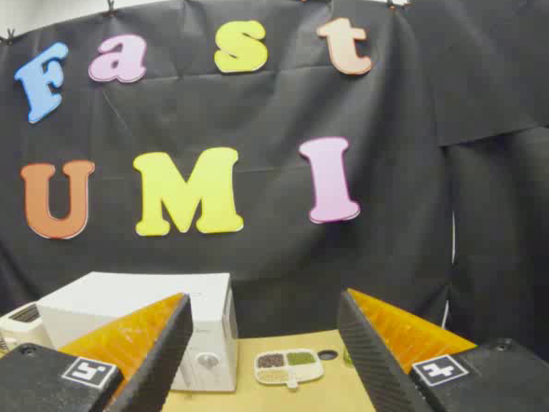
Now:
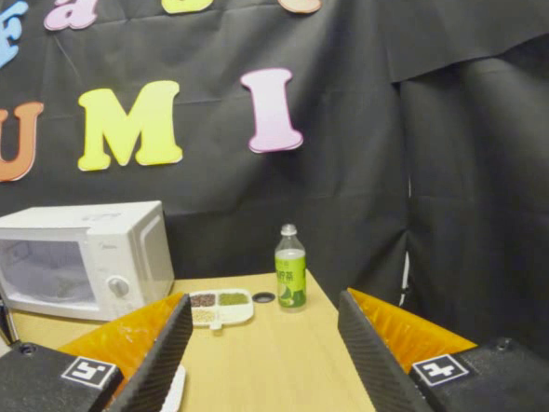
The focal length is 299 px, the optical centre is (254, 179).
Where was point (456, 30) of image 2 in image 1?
[504, 98]
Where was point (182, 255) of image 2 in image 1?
[244, 316]
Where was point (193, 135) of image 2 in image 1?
[253, 204]
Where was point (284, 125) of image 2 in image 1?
[342, 196]
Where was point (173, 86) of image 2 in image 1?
[232, 153]
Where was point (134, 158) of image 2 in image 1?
[194, 226]
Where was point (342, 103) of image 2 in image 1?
[395, 168]
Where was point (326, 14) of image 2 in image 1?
[376, 75]
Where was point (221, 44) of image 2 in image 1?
[278, 108]
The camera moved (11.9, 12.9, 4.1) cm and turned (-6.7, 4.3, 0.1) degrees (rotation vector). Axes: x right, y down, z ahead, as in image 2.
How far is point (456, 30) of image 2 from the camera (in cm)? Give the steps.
Same point in image 1: (504, 98)
Lens distortion: too large to triangulate
Depth by eye ~ 59.0 cm
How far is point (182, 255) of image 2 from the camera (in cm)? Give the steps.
Same point in image 1: (244, 316)
Lens distortion: too large to triangulate
Depth by eye ~ 88.1 cm
